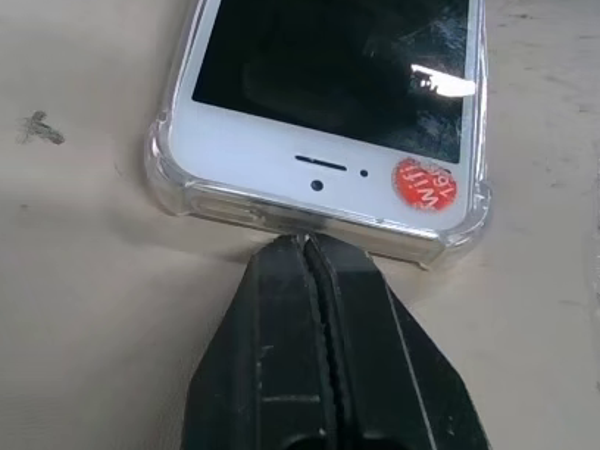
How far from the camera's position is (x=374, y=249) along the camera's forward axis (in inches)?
4.20

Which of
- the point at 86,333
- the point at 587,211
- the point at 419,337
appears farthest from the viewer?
the point at 587,211

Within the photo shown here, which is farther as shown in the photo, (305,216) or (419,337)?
(305,216)

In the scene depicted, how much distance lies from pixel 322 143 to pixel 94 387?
0.186 feet

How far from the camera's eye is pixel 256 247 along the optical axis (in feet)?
0.340

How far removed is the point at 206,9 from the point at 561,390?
0.096 m

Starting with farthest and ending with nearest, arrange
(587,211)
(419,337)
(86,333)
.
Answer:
(587,211) > (86,333) > (419,337)

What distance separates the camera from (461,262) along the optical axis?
0.368 ft

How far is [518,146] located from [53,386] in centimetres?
10.1

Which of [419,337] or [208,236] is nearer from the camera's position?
[419,337]

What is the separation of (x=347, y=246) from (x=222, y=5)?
0.182 feet

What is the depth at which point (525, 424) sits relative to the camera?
10.1 cm

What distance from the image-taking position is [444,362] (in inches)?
2.66

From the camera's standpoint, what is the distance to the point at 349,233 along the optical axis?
0.103 metres

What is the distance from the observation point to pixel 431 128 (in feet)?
0.369

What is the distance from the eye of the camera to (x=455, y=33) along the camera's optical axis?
124mm

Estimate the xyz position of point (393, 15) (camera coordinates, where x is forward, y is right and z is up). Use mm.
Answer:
(122, 19, 43)

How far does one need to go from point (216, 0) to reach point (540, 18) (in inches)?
3.07

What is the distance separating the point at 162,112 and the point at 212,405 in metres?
0.059

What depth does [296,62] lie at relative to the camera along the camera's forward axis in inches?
4.40

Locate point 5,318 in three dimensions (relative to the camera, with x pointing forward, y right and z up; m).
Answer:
(0.088, -0.047, -0.015)

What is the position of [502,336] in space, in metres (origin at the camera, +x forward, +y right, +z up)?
(0.108, 0.036, -0.020)
